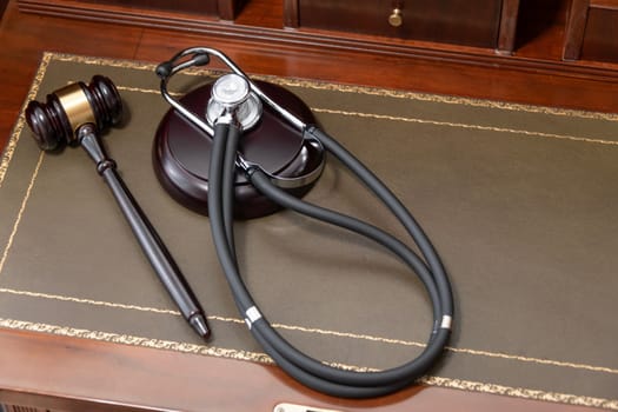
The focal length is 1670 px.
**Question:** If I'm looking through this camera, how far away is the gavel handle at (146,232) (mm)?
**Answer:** 1444 millimetres

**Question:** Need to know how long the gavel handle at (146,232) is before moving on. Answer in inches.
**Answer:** 8 inches

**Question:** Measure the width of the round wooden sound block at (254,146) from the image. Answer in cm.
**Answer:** 15 centimetres

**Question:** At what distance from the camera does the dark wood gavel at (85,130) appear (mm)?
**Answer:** 1501 millimetres

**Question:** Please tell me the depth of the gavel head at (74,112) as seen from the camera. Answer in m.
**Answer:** 1.50 metres

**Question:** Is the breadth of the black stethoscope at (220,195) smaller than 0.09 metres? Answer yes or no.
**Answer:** no

